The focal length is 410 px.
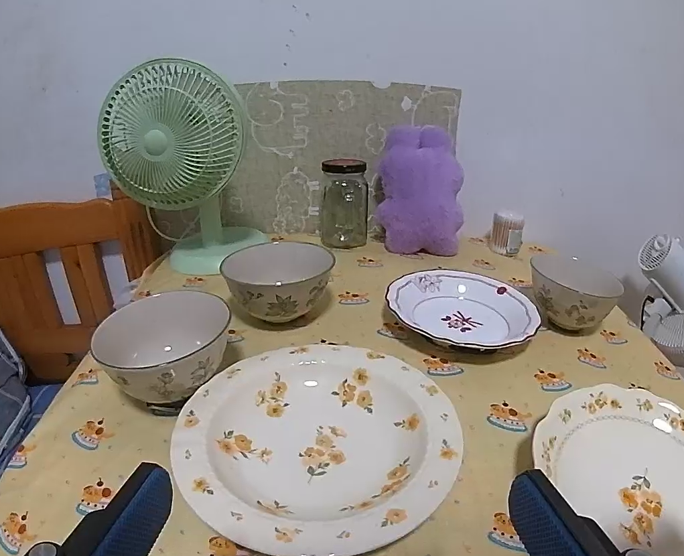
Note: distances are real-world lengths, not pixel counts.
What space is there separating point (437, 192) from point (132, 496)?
2.021ft

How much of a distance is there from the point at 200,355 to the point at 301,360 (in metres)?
0.092

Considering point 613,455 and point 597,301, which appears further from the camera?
point 597,301

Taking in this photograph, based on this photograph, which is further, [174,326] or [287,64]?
[287,64]

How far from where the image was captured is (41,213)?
2.236ft

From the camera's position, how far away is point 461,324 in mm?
453

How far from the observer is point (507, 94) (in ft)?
2.156

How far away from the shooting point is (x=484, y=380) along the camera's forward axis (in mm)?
369

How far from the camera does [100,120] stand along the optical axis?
0.473 metres

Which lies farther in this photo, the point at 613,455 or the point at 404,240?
the point at 404,240

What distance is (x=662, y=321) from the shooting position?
65.9 centimetres

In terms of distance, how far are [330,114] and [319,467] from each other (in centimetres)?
58.5

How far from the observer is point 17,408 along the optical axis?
65.1cm

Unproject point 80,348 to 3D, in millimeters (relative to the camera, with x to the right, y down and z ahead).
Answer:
(-617, 142, 821)

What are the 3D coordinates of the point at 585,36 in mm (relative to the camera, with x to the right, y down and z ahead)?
(459, -491, 593)

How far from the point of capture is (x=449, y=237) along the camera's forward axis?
2.111 ft

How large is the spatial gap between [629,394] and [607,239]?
60.0 centimetres

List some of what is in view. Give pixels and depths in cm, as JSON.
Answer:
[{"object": "deep yellow-flower plate", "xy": [317, 451], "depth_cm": 28.3}, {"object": "green desk fan", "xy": [171, 149], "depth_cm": 47.3}, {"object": "green patterned board", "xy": [354, 139], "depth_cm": 69.6}]
